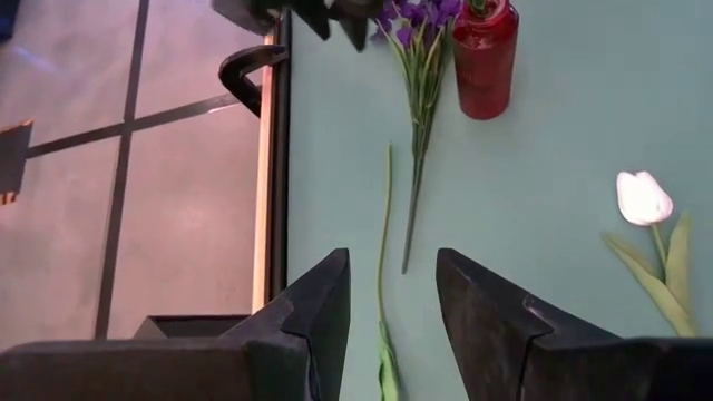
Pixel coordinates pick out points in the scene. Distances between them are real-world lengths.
what is distance between the point at (437, 146) and the point at (210, 245)
1.31 m
Looking at this photo, what's the depth of the point at (250, 146)?
1.53 m
Does the point at (210, 245) or the point at (635, 156) sit farther from the camera?
The point at (210, 245)
Between the point at (210, 101) and the point at (42, 147), how much farther out is the latter?
0.29 m
